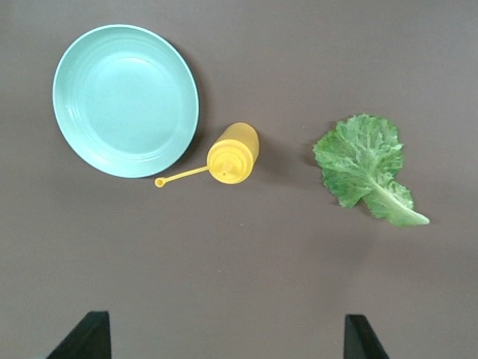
<question>width of the mint green plate at pixel (124,90) more than 300 mm? Return a boolean.</question>
<answer>false</answer>
<question>Vertically in the frame, which direction is the mint green plate at pixel (124,90) from the green lettuce leaf at pixel (359,157): down or up?</question>
<answer>up</answer>
<question>Moving the mint green plate at pixel (124,90) toward the yellow squeeze bottle at pixel (232,155): up or down, as seen in the picture?</question>
<answer>down</answer>
